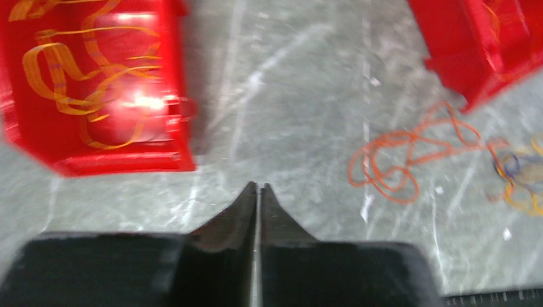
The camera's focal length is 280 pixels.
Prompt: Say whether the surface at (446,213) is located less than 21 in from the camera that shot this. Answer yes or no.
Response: yes

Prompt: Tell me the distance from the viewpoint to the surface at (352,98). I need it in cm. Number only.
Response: 28.1

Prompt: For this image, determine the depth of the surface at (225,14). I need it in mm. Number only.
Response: 259

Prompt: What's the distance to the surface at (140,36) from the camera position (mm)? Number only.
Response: 253

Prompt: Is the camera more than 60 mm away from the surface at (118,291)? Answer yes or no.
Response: no

